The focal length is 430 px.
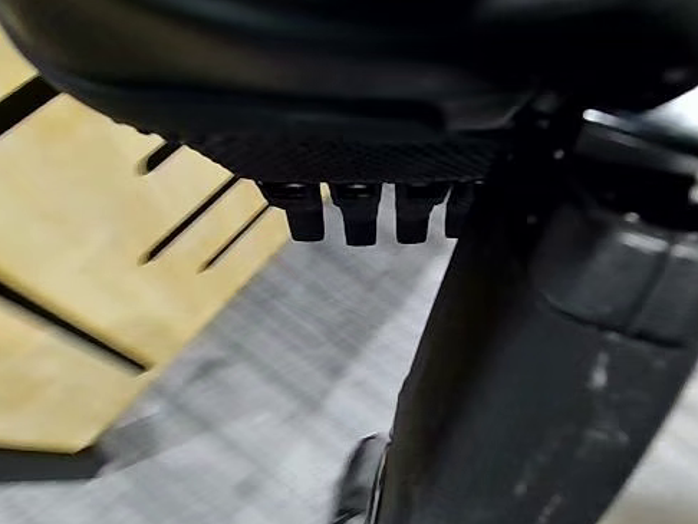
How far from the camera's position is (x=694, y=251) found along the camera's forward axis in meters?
0.04

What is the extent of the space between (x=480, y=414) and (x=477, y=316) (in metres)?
0.01

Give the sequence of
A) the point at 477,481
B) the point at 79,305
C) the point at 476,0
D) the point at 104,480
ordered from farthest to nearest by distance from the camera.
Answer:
the point at 104,480, the point at 79,305, the point at 477,481, the point at 476,0

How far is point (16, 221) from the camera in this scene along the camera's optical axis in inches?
11.19

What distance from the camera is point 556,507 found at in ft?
0.20

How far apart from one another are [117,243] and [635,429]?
1.269 feet

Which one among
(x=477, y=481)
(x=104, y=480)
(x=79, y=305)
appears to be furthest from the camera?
(x=104, y=480)

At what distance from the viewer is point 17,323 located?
1.099 feet

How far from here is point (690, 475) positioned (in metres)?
0.58

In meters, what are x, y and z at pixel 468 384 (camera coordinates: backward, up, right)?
(-0.061, -0.018, 0.018)

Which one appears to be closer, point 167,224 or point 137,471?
point 167,224

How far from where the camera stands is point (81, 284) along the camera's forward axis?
36.4 cm

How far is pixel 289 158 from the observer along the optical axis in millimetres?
81

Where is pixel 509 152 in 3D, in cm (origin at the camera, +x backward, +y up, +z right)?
(-5.8, 1.5, 2.2)

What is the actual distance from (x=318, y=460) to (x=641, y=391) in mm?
611

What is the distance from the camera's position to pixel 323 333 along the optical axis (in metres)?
0.67

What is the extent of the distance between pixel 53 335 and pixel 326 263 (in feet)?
1.31

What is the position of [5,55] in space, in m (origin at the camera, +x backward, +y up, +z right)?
(-0.222, 0.095, -0.158)

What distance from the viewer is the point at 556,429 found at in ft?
0.18

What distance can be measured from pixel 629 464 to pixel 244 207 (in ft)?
1.58

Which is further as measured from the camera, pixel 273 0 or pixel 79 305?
pixel 79 305

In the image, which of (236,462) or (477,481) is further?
(236,462)

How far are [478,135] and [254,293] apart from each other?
655 mm
